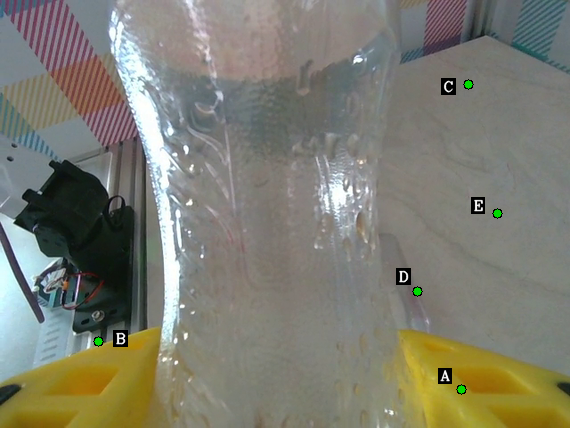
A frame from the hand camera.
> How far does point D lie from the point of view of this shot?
0.365 m or so.
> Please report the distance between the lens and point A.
0.061 m from the camera.
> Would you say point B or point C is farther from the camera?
point C
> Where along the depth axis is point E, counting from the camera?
It's 0.408 m away.
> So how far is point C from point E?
It comes to 0.292 m.
